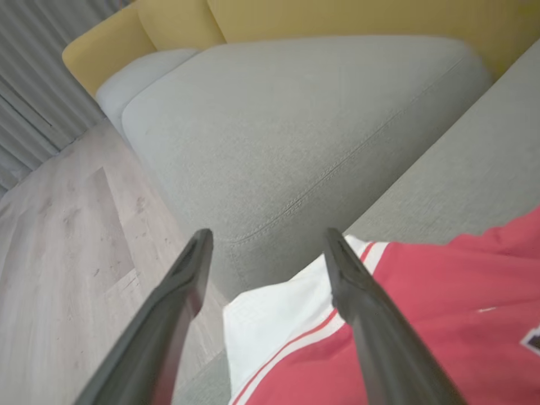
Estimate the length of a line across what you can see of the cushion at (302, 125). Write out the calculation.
True span: about 56.0 cm
Edges: (173, 213), (433, 37)
Apparent span = sqrt((433 - 173)^2 + (213 - 37)^2) = 314 px
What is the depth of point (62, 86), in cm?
256.5
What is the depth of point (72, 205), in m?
1.607
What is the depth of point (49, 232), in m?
1.492
